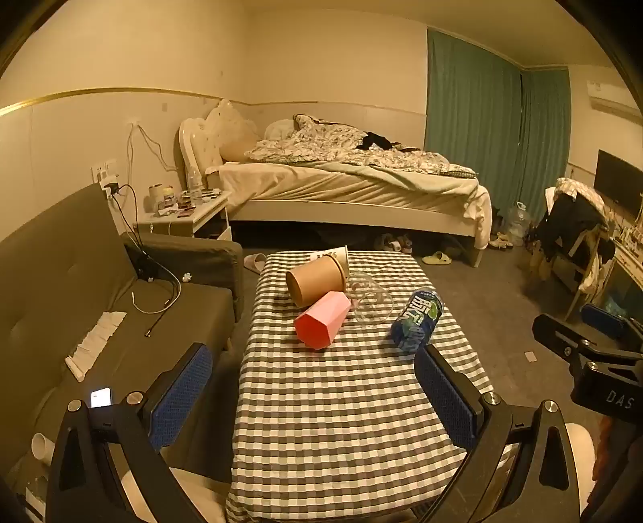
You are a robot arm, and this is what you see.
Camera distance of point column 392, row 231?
The depth is 171.3 centimeters.
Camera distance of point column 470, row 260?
The depth is 163.8 centimeters.
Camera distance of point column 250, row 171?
The depth is 141.2 centimeters.
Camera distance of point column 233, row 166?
The depth is 143.4 centimeters.
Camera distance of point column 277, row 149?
The depth is 151.1 centimeters.
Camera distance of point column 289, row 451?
The depth is 24.2 centimeters.
